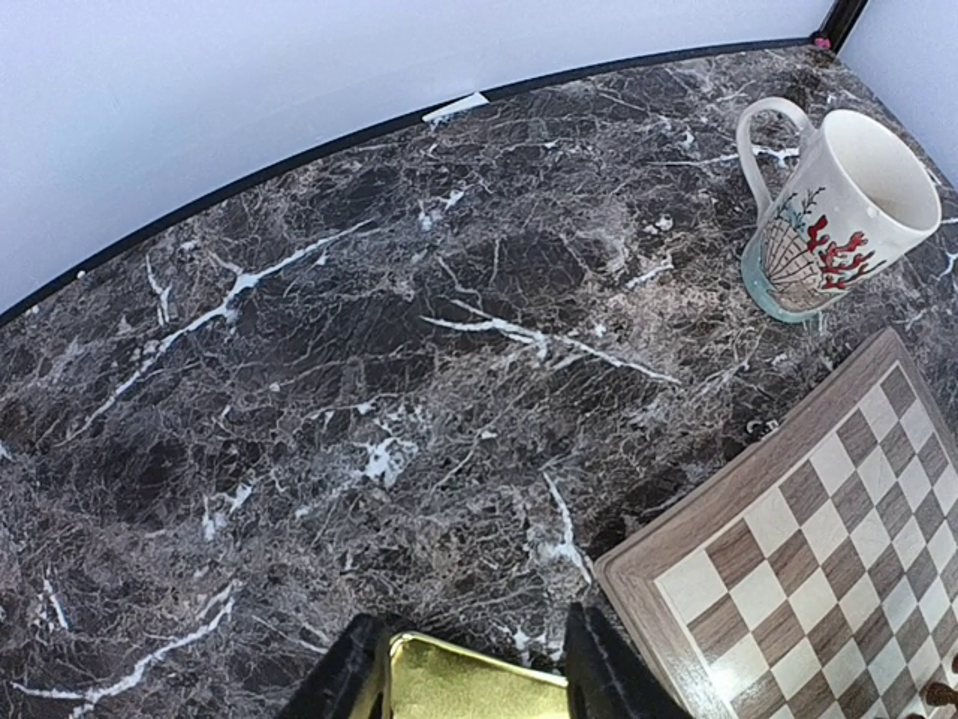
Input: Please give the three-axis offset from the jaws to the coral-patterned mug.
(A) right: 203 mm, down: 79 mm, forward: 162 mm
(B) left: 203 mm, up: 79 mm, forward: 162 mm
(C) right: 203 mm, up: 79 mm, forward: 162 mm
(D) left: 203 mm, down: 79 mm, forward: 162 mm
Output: C
